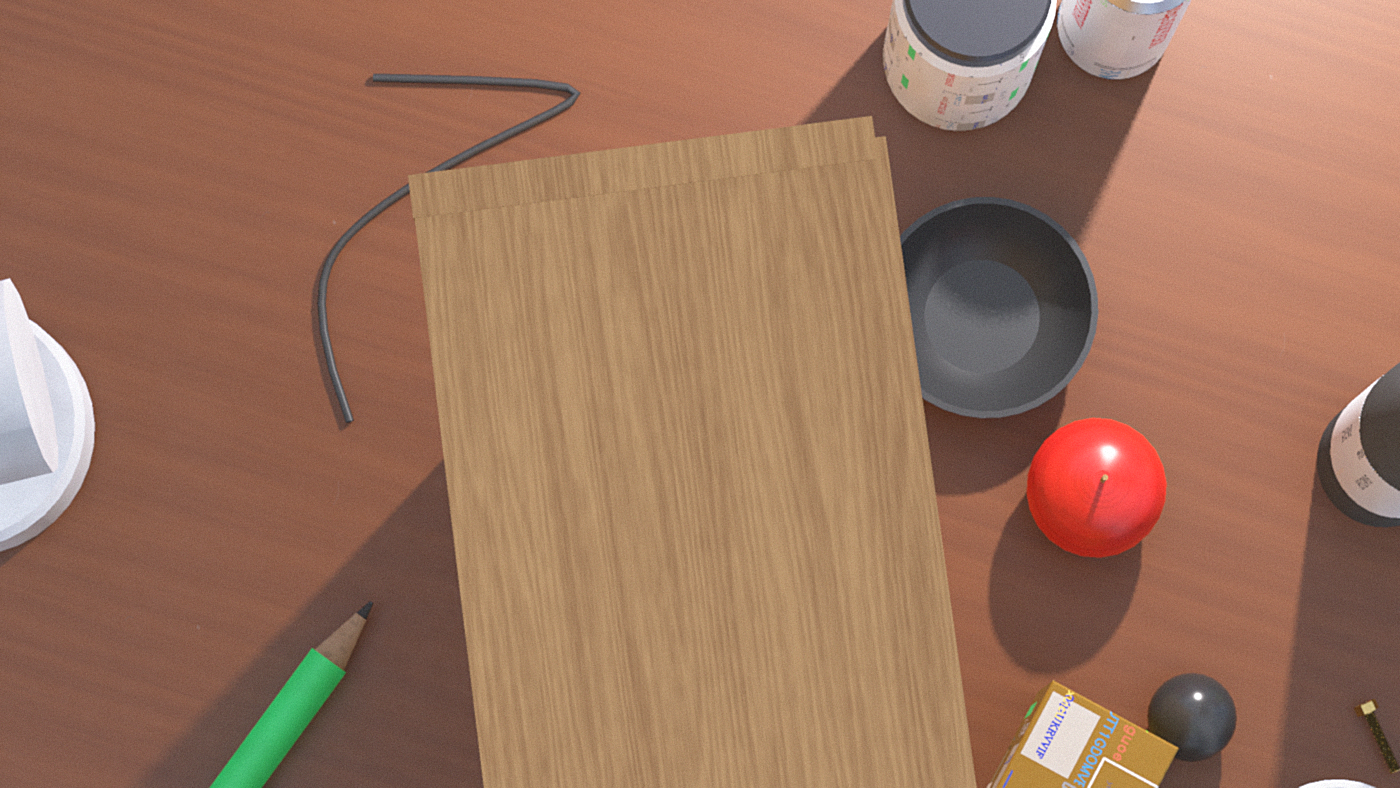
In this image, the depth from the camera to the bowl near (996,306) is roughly 5.8 ft.
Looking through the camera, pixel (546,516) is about 4.0 ft away.
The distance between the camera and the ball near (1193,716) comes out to 5.6 ft.
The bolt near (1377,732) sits 5.7 ft from the camera.
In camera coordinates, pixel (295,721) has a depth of 5.7 ft.
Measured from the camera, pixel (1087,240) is 5.8 ft away.
